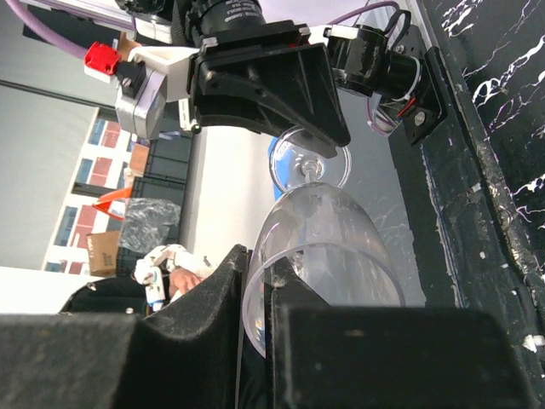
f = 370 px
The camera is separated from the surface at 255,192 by 255.6cm.
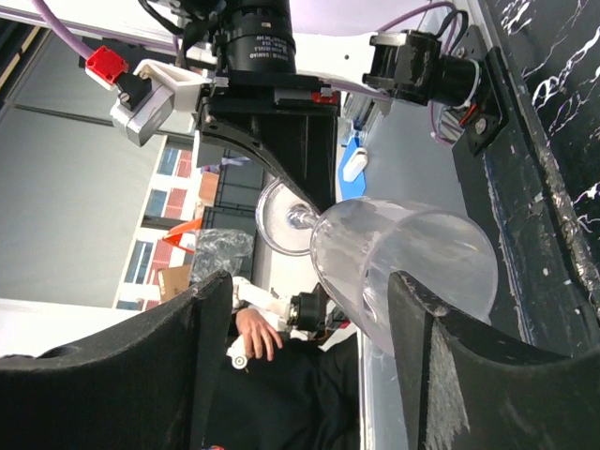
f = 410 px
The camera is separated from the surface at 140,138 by 28.7cm.
